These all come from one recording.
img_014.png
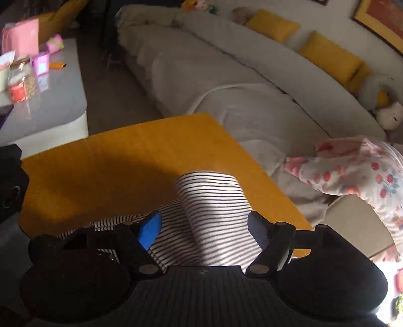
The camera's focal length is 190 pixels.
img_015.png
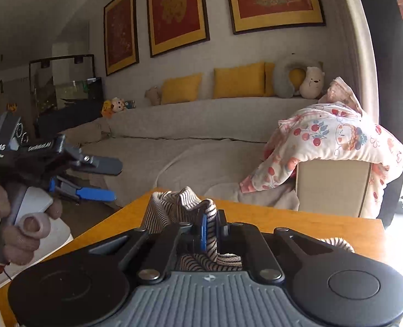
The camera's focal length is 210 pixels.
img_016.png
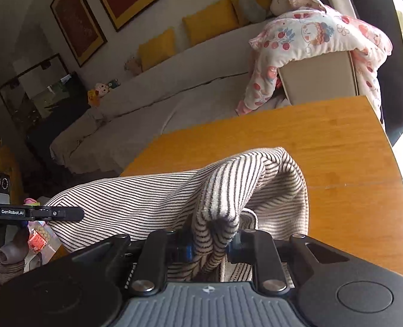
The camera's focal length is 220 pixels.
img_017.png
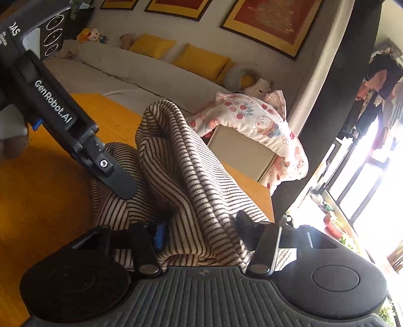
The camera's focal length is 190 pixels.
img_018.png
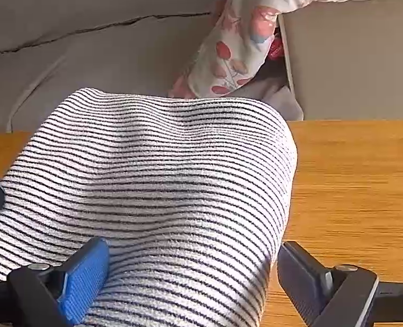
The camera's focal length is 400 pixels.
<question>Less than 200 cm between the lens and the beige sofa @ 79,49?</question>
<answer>yes</answer>
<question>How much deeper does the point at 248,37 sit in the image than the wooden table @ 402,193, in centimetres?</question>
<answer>around 25.1 cm</answer>
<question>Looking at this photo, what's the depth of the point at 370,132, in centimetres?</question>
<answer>around 29.6 cm</answer>
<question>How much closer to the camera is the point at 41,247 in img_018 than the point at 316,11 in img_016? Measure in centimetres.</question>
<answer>34.1 cm</answer>
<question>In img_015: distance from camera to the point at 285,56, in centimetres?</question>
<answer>around 118.4 cm</answer>
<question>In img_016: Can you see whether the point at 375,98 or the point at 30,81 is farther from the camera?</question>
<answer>the point at 30,81</answer>
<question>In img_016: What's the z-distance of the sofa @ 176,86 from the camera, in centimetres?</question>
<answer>around 161.1 cm</answer>
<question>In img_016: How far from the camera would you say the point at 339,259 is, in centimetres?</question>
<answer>around 6.6 cm</answer>
